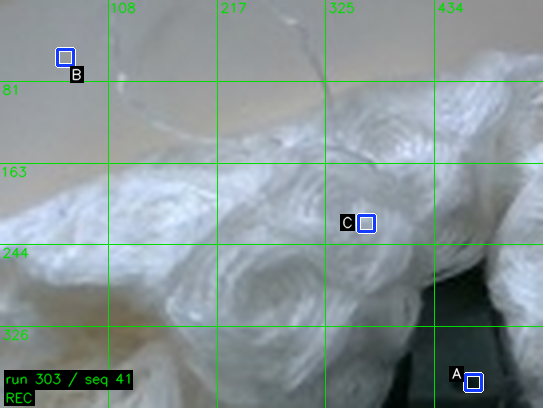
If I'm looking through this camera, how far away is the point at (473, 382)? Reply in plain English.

Approximately 7.7 cm.

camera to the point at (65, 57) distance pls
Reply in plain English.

8.3 cm or so.

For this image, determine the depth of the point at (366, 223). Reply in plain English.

It's 8.4 cm away.

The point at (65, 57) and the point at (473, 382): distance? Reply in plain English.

Roughly 4.7 cm in a straight line.

